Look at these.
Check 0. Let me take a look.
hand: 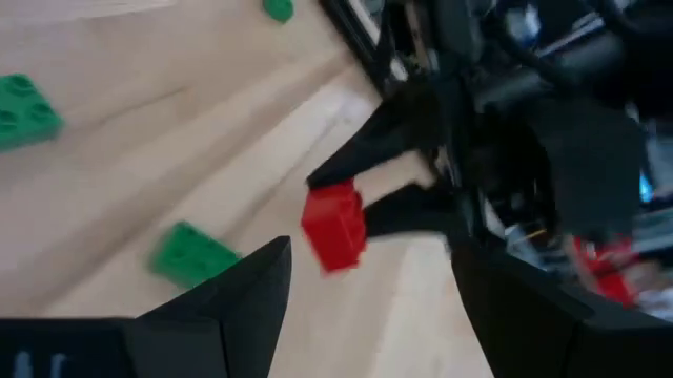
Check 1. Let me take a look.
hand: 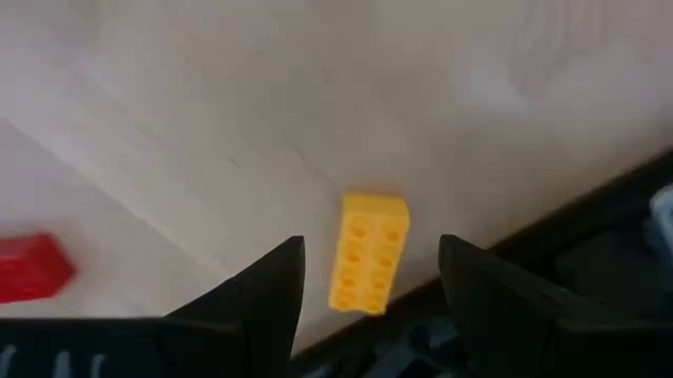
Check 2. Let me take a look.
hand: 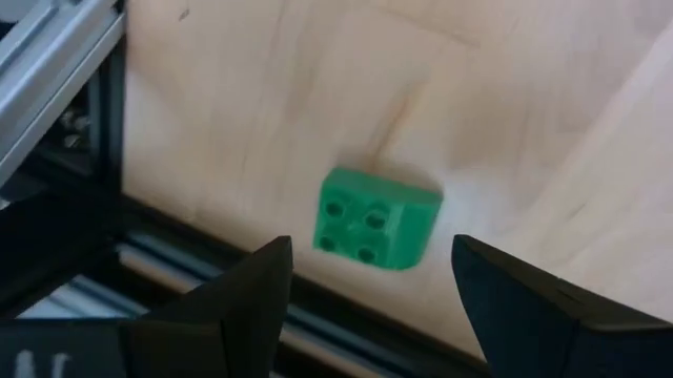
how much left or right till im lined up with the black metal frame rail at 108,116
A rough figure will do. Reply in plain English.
I need to move sideways to line up with the black metal frame rail at 108,116, and the move is 0.12 m to the left.

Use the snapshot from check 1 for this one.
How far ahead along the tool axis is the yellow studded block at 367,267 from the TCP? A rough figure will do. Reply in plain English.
The gripper's remaining advance to be level with the yellow studded block at 367,267 is 0.05 m.

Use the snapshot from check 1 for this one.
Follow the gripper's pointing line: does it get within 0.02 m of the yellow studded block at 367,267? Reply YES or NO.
NO

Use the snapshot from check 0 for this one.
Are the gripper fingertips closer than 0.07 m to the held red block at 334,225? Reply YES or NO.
YES

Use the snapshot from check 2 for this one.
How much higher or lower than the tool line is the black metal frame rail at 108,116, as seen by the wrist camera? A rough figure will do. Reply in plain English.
Seen from the wrist camera, the black metal frame rail at 108,116 sits off the gripper axis vertically, at 0.03 m up.

